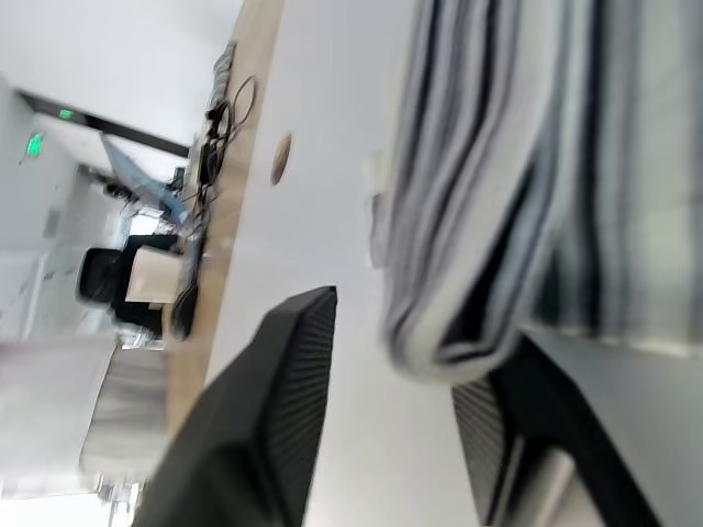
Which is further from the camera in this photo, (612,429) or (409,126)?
(409,126)

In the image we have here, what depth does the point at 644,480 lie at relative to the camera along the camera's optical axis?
74 mm

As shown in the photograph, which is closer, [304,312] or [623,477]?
[623,477]

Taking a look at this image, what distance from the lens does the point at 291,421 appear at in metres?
0.063

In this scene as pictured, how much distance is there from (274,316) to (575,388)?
0.062 m

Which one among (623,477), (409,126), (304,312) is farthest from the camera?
(409,126)

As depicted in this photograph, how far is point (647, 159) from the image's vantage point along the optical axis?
0.081 m

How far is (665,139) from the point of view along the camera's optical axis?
0.262 ft

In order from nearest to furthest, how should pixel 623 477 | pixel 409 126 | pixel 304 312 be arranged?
pixel 623 477 < pixel 304 312 < pixel 409 126

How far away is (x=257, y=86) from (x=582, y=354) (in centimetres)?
58.1

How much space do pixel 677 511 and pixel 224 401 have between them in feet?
0.316

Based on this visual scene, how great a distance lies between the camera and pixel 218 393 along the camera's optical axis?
6.1 cm

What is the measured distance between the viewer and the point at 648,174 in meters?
0.081

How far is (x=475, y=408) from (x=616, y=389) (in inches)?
1.60

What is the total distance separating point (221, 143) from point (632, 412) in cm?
77.2

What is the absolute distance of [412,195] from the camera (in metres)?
0.097

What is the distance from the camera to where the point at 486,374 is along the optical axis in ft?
0.214

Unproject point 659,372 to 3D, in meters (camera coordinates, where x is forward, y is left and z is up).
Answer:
(0.076, -0.068, -0.021)

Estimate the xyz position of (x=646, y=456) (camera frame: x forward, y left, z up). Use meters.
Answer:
(0.075, -0.065, -0.040)

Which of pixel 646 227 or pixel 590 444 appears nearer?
pixel 590 444

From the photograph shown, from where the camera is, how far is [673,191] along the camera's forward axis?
3.07 inches

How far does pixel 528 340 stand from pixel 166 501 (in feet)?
0.224

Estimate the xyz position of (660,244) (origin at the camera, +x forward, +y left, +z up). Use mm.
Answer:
(78, -70, 9)
